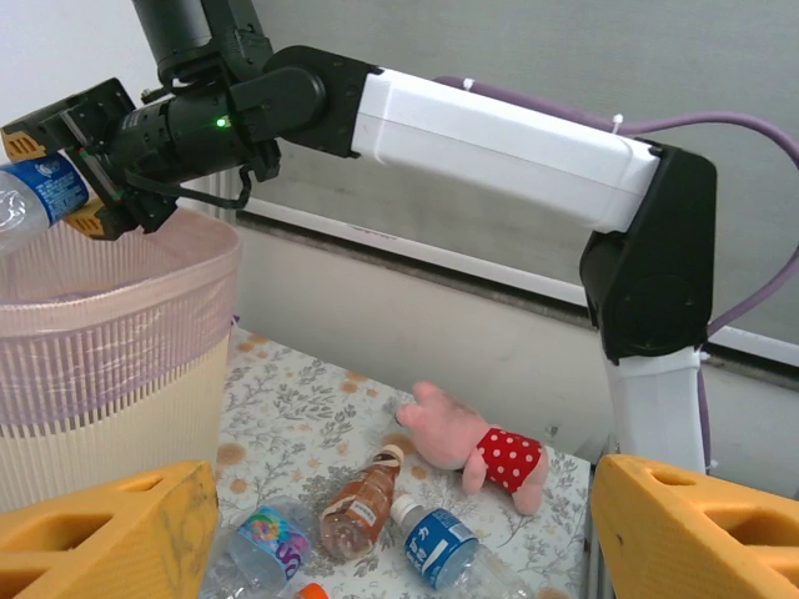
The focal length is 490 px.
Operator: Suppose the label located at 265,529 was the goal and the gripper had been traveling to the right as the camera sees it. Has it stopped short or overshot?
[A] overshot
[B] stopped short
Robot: [A]
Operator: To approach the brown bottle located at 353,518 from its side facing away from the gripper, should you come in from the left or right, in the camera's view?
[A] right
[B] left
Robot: [B]
